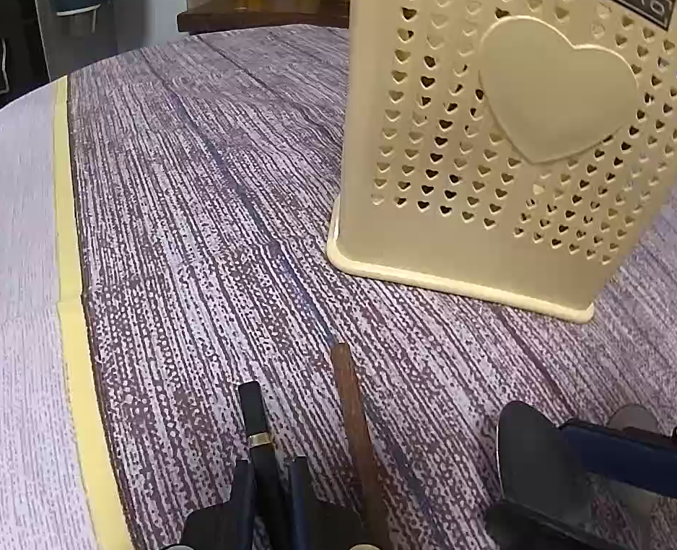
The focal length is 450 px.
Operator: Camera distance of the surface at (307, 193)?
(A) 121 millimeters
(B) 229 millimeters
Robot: (B) 229 millimeters
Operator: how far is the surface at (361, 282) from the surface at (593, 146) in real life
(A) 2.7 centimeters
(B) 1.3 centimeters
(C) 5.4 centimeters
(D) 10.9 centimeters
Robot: (D) 10.9 centimeters
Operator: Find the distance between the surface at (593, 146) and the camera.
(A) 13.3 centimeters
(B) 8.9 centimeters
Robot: (A) 13.3 centimeters
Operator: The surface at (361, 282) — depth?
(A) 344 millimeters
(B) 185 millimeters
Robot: (B) 185 millimeters
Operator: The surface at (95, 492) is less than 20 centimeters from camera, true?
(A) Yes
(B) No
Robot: (A) Yes
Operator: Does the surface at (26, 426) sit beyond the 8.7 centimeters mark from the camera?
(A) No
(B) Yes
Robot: (B) Yes
